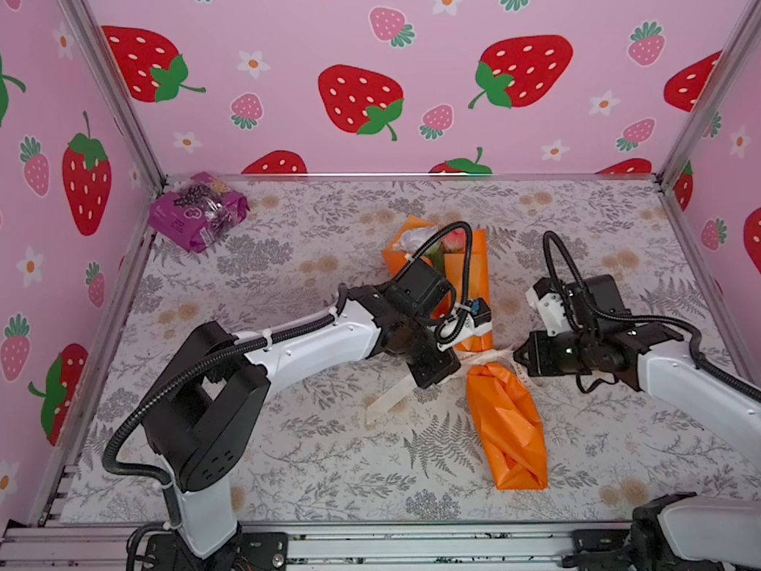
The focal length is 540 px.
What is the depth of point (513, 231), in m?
1.15
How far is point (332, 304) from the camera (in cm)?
61.9
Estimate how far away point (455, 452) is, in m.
0.85
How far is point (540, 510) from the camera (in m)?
0.80
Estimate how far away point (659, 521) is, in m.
0.65
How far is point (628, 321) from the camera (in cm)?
70.4
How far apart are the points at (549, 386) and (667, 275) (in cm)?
36.6
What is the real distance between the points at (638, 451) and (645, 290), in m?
0.33
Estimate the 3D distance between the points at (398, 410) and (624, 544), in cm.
37.6
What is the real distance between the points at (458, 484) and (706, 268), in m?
0.72
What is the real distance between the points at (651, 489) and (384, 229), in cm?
65.8
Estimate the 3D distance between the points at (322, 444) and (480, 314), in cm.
33.7
